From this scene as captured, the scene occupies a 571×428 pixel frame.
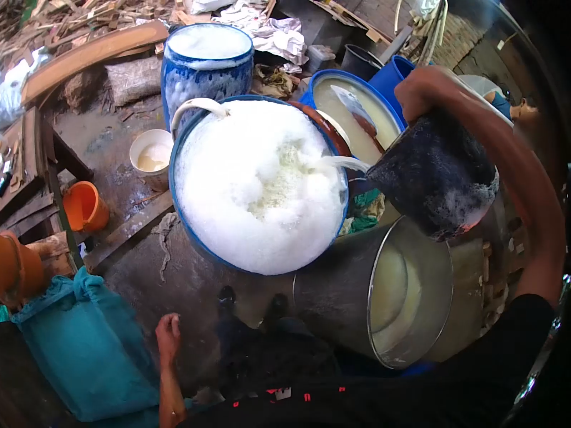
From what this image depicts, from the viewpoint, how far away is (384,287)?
107.5cm

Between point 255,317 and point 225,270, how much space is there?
376mm

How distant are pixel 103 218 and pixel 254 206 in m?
1.193

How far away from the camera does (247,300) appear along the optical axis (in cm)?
137.2

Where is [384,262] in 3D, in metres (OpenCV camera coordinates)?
(0.580, 0.274, 1.150)

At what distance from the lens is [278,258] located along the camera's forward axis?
0.540 m

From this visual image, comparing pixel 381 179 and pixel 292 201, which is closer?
pixel 381 179

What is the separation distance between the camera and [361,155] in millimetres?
803

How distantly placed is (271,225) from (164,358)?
0.467 meters

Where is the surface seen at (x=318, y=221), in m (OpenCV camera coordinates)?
(0.095, 0.021, 0.625)

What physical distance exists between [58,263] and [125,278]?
637mm

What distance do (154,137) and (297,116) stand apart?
101.1 centimetres

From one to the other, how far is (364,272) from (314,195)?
0.437m

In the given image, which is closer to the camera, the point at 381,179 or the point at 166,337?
the point at 381,179

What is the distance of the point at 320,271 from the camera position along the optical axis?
1175mm

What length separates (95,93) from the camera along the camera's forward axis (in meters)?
1.238

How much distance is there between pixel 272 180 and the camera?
610 millimetres

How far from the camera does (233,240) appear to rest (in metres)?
0.499

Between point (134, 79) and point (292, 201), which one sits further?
point (134, 79)

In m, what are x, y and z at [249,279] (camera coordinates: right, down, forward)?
(-0.237, 0.444, 1.422)

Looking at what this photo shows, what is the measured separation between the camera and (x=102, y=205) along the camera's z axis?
39.81 inches

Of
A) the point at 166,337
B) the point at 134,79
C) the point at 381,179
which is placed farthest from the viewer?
the point at 134,79

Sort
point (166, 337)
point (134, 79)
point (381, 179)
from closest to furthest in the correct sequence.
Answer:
point (381, 179), point (166, 337), point (134, 79)
